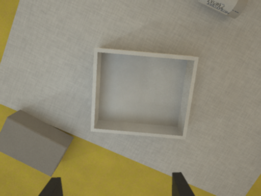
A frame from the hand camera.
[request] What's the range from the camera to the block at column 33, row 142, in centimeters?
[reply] 27.6 centimeters
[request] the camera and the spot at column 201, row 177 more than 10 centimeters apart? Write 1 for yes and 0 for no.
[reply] 1
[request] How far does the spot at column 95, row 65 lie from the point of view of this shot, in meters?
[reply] 0.250 meters
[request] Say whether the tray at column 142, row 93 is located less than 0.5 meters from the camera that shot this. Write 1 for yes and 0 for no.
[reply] 1
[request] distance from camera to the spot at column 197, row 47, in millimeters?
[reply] 278 millimeters
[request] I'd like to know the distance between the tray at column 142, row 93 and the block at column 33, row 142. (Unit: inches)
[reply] 6.3 inches
